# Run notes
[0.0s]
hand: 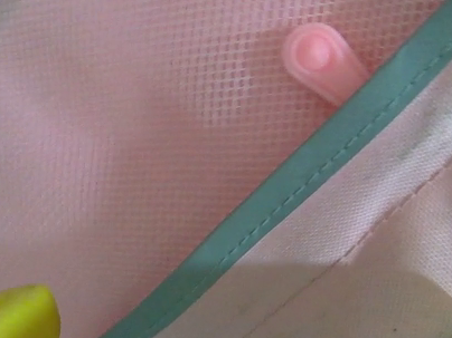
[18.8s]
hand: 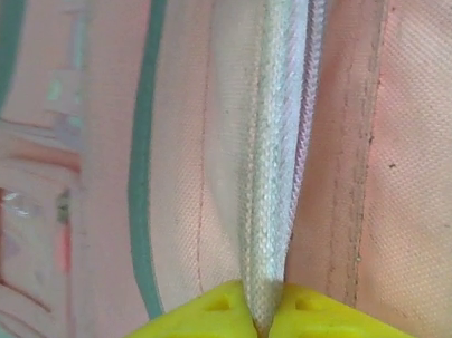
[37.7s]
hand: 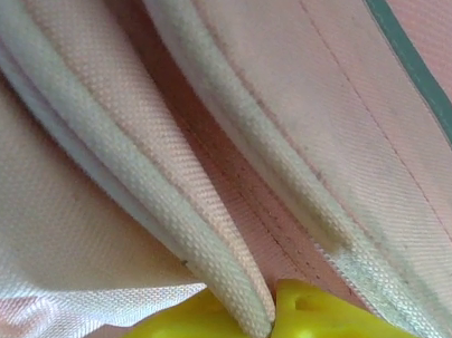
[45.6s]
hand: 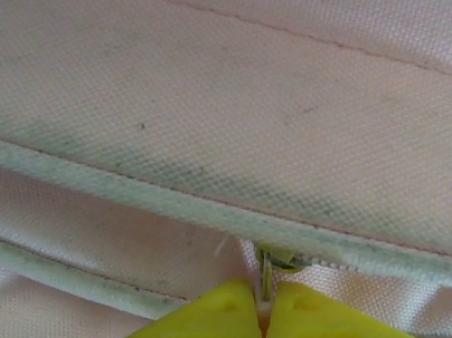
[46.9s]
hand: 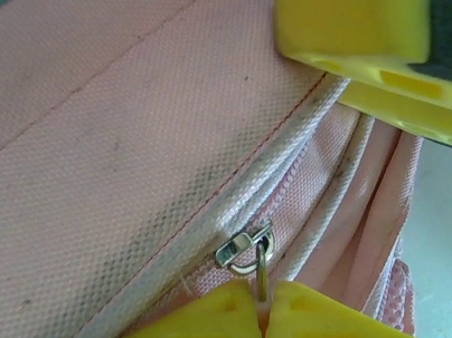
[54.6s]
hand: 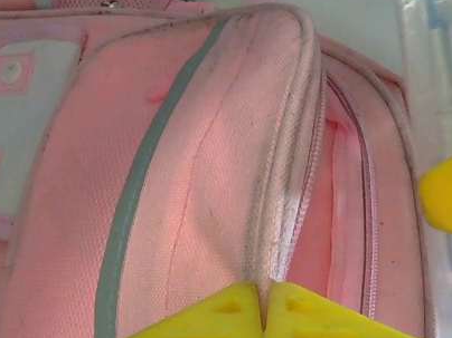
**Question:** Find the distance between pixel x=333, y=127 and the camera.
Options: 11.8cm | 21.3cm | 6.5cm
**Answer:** 21.3cm

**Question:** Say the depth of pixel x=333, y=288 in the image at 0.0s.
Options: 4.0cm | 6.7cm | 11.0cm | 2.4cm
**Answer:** 11.0cm

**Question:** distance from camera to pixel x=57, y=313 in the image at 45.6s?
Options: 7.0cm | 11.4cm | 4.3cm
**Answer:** 11.4cm

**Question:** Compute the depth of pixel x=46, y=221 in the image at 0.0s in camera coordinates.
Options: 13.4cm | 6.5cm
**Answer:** 13.4cm

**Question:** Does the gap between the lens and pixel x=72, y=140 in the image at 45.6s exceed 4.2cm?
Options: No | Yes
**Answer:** Yes

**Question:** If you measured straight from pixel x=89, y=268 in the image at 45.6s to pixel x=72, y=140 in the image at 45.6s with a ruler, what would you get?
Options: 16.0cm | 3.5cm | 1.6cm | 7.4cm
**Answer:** 3.5cm

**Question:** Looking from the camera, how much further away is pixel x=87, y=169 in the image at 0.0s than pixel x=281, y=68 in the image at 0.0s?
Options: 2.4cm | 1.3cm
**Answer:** 2.4cm

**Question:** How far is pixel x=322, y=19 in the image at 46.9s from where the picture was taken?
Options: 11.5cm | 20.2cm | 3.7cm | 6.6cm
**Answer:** 6.6cm

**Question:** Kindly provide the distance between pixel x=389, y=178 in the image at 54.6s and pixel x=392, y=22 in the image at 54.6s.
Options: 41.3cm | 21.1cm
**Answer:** 21.1cm

